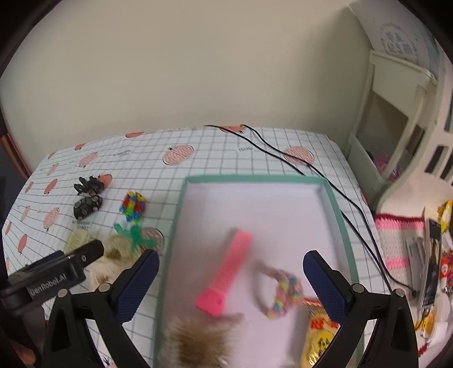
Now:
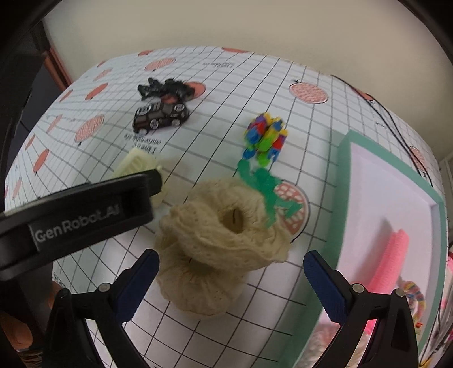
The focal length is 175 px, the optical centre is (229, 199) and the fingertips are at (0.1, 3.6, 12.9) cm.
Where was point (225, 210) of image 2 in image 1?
[108, 251]
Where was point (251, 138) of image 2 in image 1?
[122, 210]
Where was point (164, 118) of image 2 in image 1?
[88, 207]
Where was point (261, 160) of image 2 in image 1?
[135, 220]
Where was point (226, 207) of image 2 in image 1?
[108, 249]
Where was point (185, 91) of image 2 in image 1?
[97, 186]
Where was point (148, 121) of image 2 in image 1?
[81, 211]
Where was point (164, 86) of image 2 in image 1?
[87, 184]
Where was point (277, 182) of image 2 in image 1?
[142, 230]
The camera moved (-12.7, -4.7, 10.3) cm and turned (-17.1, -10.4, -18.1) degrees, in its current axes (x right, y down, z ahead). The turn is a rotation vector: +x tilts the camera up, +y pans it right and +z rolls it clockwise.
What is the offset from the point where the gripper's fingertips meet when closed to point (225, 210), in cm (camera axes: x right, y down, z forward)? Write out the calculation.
In image 1: (108, 251)
Lens distortion: too large to triangulate
Estimated depth ≈ 11.6 cm
Right of the camera = (x - centre x) * depth / focal length = (225 - 229) * 11.6 / 175 = -0.3 cm
Down from the camera = (y - centre y) * depth / focal length = (210 - 199) * 11.6 / 175 = 0.7 cm
Offset = (right, down, depth) - fingertips = (-0.3, 0.7, 11.6) - (0.1, 3.6, 12.9) = (-0.4, -2.9, -1.3) cm
Would the fingertips close on that exact spot? no
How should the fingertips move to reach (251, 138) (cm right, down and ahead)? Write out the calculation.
In image 1: (122, 210)
Lens distortion: too large to triangulate
Estimated depth ≈ 14.0 cm
Right of the camera ≈ 1.9 cm
Down from the camera ≈ -5.1 cm
Offset = (right, down, depth) - fingertips = (1.9, -5.1, 14.0) - (0.1, 3.6, 12.9) = (1.8, -8.7, 1.1) cm
Would the fingertips close on that exact spot? no
